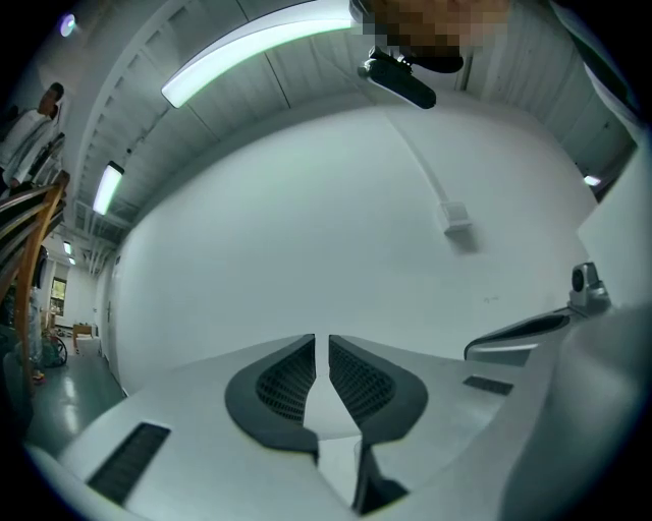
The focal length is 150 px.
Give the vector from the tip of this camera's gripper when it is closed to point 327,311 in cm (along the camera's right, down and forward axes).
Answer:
(-1.0, 8.8, 27.7)

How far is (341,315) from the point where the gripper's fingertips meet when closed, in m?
0.285

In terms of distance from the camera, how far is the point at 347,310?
37.8 cm

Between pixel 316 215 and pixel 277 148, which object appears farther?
pixel 277 148

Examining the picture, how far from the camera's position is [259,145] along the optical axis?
0.743 meters

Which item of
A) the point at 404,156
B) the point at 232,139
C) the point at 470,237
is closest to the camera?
the point at 470,237

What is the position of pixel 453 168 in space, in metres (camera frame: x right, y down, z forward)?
(0.503, -0.360, 0.462)

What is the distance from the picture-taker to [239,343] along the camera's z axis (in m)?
0.402

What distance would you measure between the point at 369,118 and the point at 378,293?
89.8 centimetres

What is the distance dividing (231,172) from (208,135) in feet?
2.422

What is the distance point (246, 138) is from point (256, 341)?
120.7cm

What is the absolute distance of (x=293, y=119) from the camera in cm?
78.6

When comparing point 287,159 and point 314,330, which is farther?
point 287,159

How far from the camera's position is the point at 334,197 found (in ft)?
1.639

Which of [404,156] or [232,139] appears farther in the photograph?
[232,139]

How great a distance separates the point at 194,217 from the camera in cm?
65.7

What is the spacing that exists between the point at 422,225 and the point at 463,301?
246 millimetres

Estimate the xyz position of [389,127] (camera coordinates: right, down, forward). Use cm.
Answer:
(30.4, -64.8, 59.6)

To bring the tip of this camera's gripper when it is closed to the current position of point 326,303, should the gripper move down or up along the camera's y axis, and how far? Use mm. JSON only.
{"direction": "down", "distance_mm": 67}

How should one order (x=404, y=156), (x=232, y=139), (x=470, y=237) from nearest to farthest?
(x=470, y=237)
(x=404, y=156)
(x=232, y=139)

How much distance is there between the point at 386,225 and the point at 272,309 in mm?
416

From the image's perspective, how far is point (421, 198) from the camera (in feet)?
1.454

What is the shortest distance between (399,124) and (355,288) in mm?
843

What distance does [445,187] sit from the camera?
44.1 cm

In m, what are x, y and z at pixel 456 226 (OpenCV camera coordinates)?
(0.380, -0.094, 0.373)

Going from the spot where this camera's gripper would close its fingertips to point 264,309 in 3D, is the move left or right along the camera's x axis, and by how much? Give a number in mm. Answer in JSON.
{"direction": "left", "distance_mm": 197}

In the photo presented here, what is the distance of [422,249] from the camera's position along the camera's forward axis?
15.45 inches
